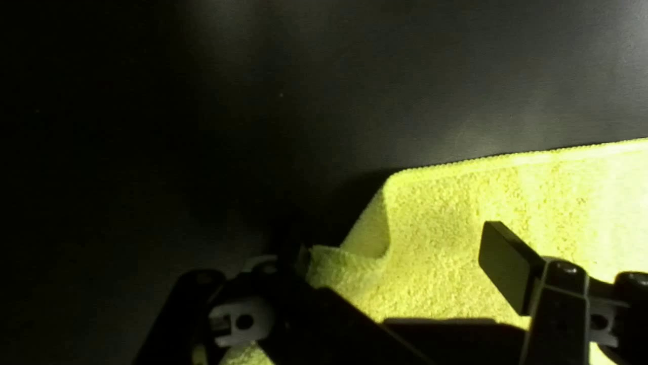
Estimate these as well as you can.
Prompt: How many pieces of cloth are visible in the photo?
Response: Just one piece.

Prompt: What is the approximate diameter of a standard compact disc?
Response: A standard compact disc is approximately 12 centimetres in diameter.

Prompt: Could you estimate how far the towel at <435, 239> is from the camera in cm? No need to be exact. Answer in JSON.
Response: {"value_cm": 18}

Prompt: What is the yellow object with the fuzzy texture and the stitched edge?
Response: It is a towel or cleaning cloth.

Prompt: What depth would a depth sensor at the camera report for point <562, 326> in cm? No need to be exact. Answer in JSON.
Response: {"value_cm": 9}

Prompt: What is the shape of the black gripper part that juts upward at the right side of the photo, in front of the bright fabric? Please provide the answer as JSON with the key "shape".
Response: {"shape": "angular and block-like"}

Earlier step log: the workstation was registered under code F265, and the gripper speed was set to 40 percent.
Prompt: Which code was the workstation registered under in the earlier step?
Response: The workstation was registered under code F265.

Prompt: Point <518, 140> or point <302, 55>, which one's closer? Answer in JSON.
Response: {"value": "point <302, 55>"}

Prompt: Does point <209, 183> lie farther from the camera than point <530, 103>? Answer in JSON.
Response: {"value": false}

